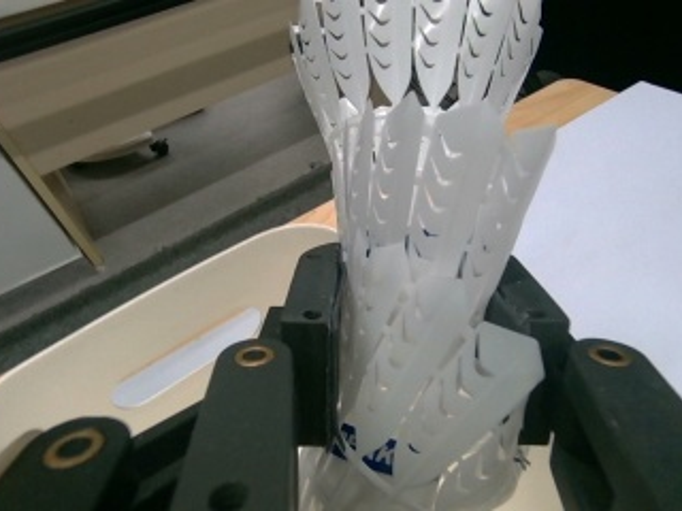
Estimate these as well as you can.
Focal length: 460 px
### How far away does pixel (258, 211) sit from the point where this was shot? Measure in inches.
Roughly 57.4 in.

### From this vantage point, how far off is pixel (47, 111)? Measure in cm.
Around 111.7 cm.

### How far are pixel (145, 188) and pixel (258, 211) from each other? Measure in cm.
About 46.9 cm.

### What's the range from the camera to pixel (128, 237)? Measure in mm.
It's 1453 mm away.

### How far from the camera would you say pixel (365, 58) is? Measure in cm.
8.7 cm or so.

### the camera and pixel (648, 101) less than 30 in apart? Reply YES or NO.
YES

